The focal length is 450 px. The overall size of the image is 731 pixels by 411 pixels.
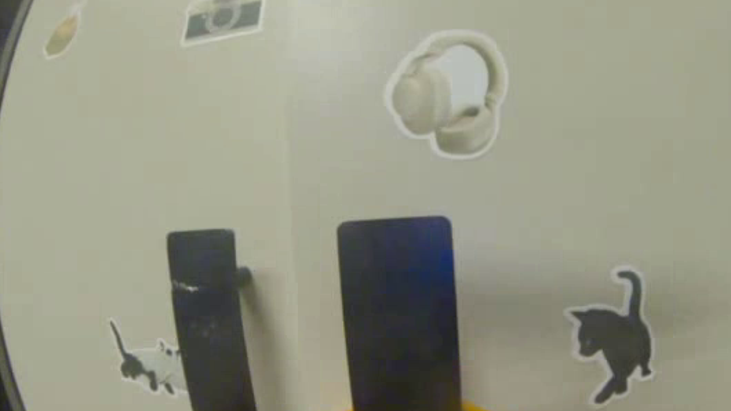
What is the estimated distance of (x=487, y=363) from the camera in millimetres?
157

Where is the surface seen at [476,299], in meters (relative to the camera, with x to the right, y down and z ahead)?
(0.042, 0.041, 0.160)

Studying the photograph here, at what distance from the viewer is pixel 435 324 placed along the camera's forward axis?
0.121 m

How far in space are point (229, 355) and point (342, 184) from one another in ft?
0.288

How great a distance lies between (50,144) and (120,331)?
0.139 m

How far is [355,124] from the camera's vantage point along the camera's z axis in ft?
0.574

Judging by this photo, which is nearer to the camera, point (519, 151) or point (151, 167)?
point (519, 151)

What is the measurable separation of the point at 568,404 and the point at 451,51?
0.171m

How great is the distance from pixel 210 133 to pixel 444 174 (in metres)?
0.114

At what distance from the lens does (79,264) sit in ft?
0.700

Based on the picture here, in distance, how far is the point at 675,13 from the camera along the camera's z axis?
0.491 feet

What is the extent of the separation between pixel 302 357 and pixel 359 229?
0.093 m

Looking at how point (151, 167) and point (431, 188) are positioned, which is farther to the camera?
point (151, 167)

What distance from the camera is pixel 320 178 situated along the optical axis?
0.179m

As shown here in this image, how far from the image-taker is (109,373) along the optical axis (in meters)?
0.206

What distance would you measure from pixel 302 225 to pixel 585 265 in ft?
0.378

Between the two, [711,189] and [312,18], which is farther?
[312,18]

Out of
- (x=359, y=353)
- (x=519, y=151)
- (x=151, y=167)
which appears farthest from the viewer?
(x=151, y=167)

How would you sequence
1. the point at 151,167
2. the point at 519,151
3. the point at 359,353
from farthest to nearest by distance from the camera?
the point at 151,167 → the point at 519,151 → the point at 359,353

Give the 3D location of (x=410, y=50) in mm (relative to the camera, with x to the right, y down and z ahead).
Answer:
(17, -73, 172)

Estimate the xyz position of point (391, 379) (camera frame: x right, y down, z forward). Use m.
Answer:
(0.007, 0.058, 0.121)

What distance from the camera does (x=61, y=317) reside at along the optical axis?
0.215 metres

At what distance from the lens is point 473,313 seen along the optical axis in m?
0.159
